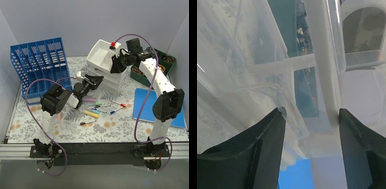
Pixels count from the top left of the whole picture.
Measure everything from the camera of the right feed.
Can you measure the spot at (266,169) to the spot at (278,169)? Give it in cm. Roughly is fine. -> 3 cm
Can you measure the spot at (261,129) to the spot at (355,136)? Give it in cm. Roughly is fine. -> 4 cm
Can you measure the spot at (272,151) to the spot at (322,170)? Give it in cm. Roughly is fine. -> 63 cm
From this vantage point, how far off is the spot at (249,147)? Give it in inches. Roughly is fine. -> 3 in
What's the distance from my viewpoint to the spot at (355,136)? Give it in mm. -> 92 mm
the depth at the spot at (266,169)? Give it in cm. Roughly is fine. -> 9 cm
